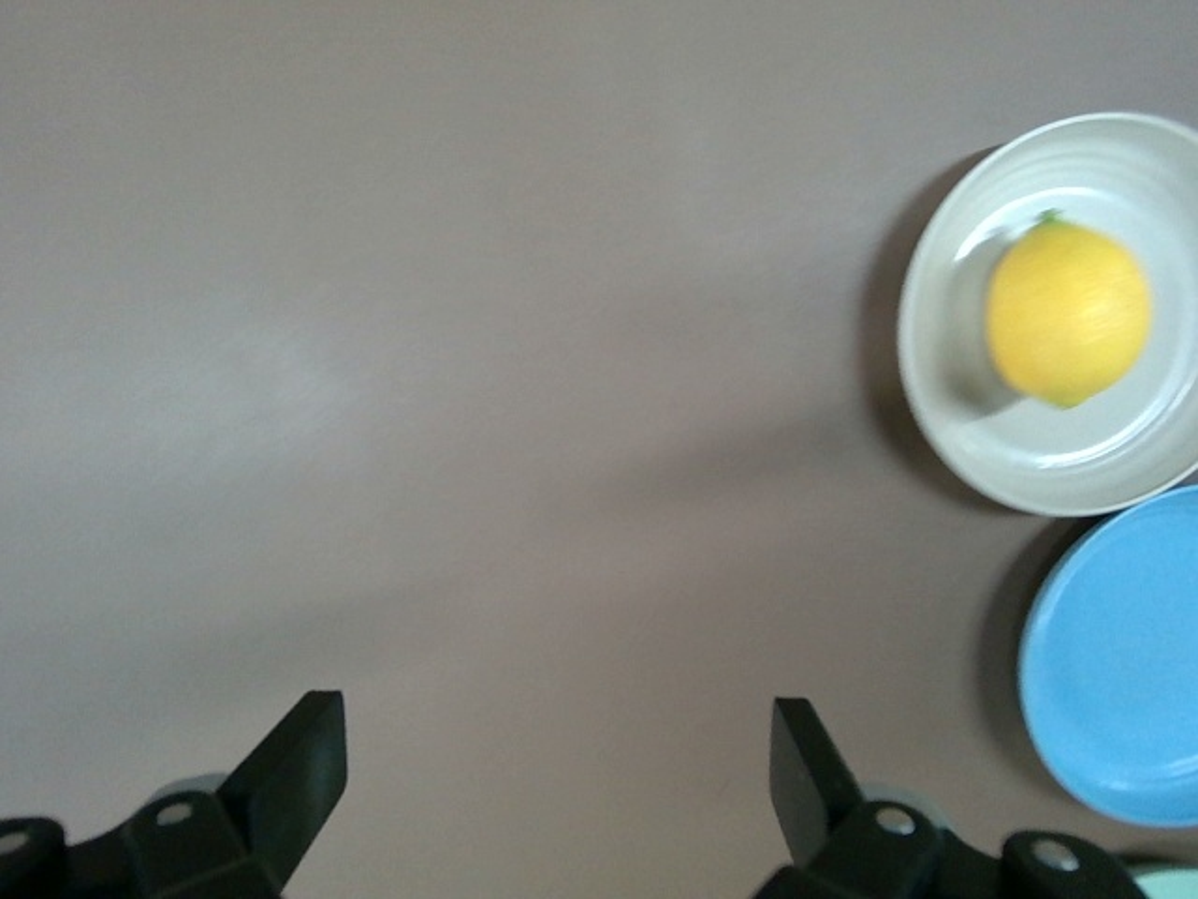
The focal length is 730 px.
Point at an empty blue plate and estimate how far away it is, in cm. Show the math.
Pixel: (1125, 675)
Edges: (1108, 519), (1108, 815)
Apparent span = 815 - 519 = 296 px
Real span ≈ 17.1 cm
Distance from the camera = focal length * real span / apparent span = 730 * 17.1 / 296 = 42.2 cm
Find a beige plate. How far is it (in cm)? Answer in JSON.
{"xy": [936, 356], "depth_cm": 37.0}
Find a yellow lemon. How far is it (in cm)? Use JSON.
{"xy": [1067, 313], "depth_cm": 31.8}
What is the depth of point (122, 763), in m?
0.39
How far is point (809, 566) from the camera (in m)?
0.40
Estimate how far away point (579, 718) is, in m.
0.40
